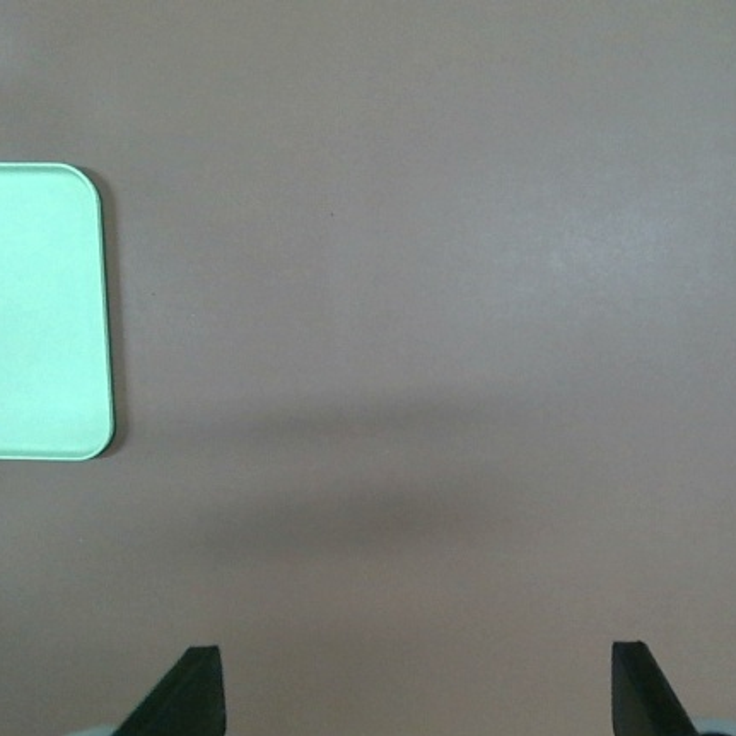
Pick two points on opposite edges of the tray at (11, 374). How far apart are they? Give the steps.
Physical size ≈ 26.7 cm
Opposite edges: (11, 164), (11, 456)
Size in pixels = 456 - 164 = 292 px
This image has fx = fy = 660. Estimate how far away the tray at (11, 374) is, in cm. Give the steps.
Distance from the camera = focal length * physical size / size in pixels = 660 * 26.7 / 292 = 60.3 cm
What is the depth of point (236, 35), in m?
0.56
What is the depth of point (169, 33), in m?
0.56
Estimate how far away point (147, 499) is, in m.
0.63
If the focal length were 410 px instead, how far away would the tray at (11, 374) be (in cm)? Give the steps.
Distance from the camera = focal length * physical size / size in pixels = 410 * 26.7 / 292 = 37.5 cm
